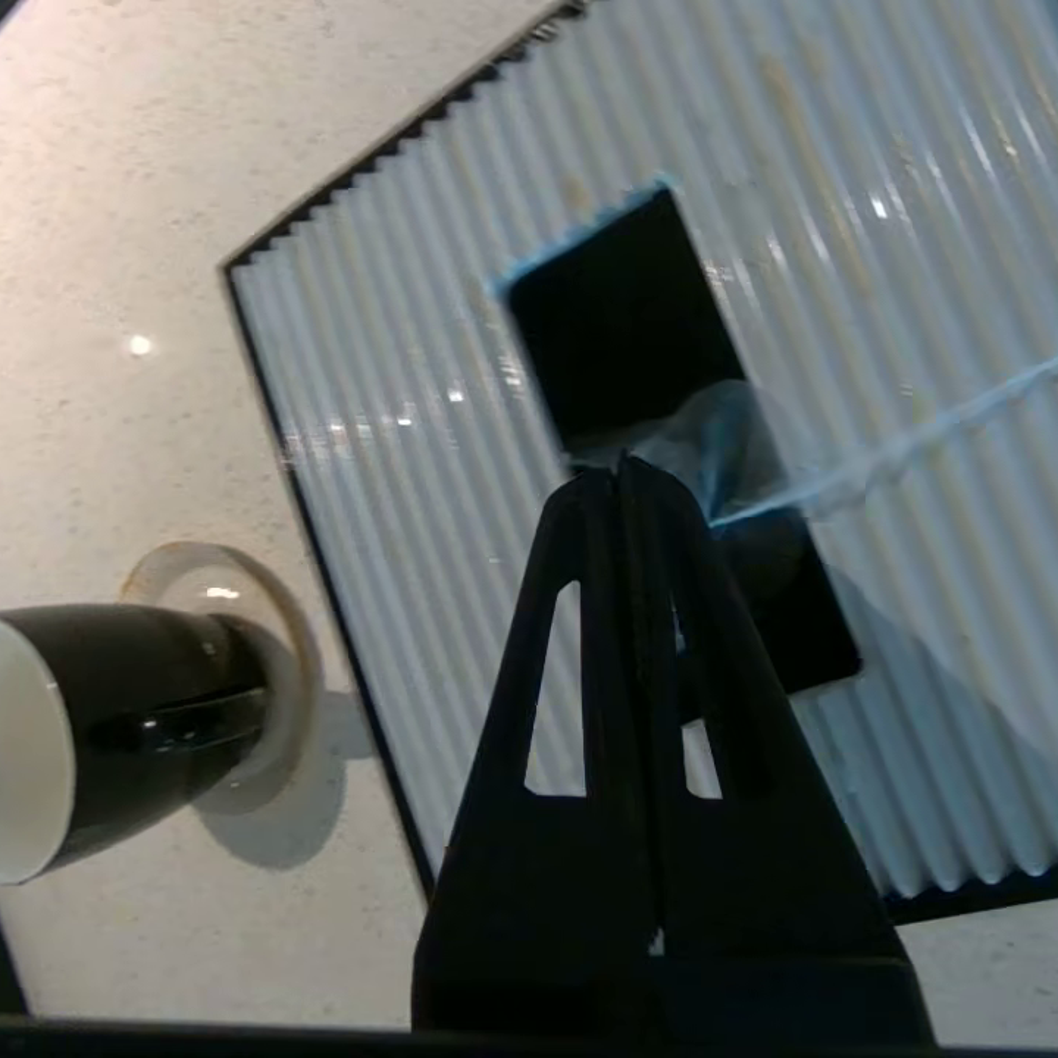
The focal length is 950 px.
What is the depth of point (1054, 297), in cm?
10.0
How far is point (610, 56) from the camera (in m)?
0.125
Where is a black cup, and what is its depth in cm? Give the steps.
Position in the image: (83, 703)
Edges: (40, 608), (133, 831)
Size in pixels = √((133 − 40)² + (831 − 608)²) = 242 px
True size ≈ 8.3 cm
Distance from the camera = focal length × true size ÷ size in pixels = 950 × 8.3 ÷ 242 = 32.6 cm
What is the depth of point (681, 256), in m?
0.124
